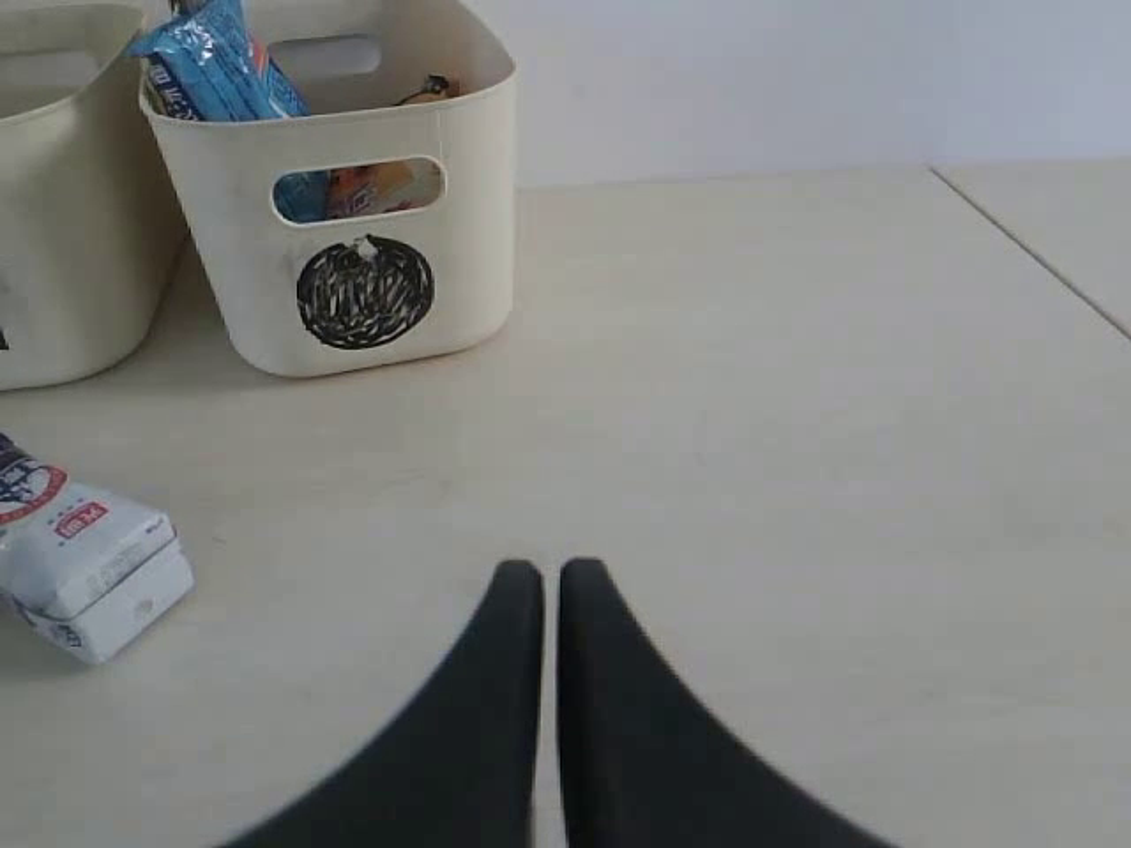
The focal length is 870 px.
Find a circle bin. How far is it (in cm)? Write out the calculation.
Position in the image: (421, 274)
Edges: (177, 188), (513, 188)
Size in the image = 513 - 177 = 336 px
True size ≈ 15.7 cm
Distance = focal length × true size / size in the image = 870 × 15.7 / 336 = 40.7 cm
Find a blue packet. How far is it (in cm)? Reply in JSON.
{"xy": [209, 71], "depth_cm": 41.8}
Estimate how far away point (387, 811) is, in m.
0.06
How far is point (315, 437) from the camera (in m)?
0.43
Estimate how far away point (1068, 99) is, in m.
0.66
